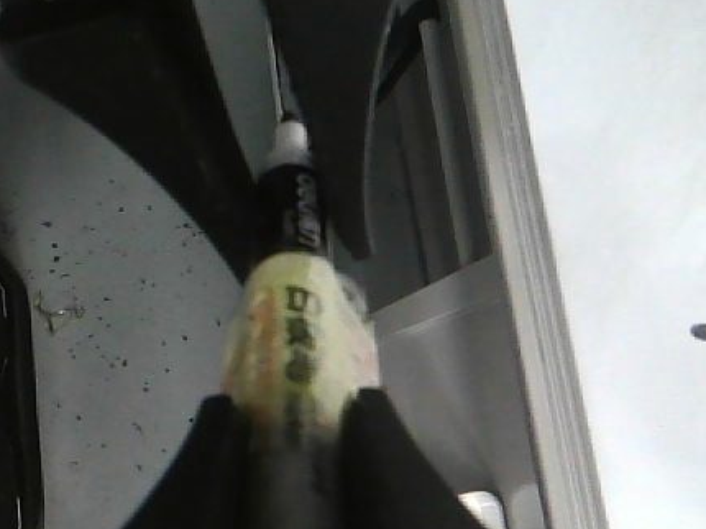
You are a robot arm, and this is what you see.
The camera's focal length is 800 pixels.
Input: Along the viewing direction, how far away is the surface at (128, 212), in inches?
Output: 41.6 in.
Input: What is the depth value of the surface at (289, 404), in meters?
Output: 0.110 m.
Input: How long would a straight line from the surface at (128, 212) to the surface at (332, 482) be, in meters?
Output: 1.005 m.
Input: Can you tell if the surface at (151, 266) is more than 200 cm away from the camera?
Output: No.
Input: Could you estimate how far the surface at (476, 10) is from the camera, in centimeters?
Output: 30.9 cm.
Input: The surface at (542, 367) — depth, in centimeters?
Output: 28.5 cm.
